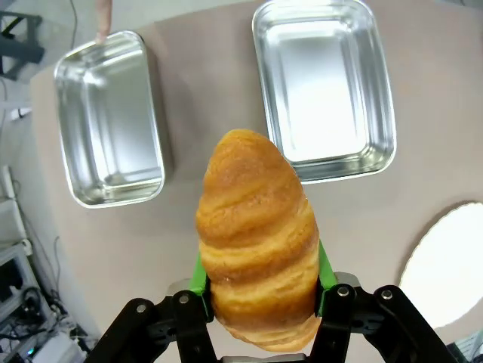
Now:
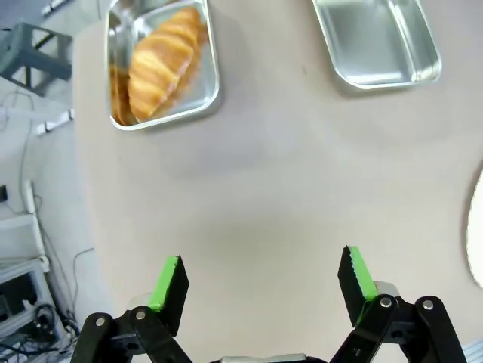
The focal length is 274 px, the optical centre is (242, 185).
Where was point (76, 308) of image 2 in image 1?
[59, 287]
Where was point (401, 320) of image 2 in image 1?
on the gripper
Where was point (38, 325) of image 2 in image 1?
[26, 309]
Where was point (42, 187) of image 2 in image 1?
[19, 173]
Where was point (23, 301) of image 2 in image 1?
[10, 287]
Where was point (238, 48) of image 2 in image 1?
[187, 114]
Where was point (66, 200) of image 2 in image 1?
[43, 184]
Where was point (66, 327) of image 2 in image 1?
[51, 306]
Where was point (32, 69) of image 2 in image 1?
[4, 57]
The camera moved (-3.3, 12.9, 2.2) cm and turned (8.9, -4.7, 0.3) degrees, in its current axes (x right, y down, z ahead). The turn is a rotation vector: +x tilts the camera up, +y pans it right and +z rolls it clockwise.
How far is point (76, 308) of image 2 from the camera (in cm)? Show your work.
In image 1: (59, 287)
Lens distortion: too large to triangulate
Depth ~ 141.2 cm
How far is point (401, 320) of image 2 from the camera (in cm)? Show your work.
In image 1: it moves with the camera, so can't triangulate
Depth ~ 8.0 cm
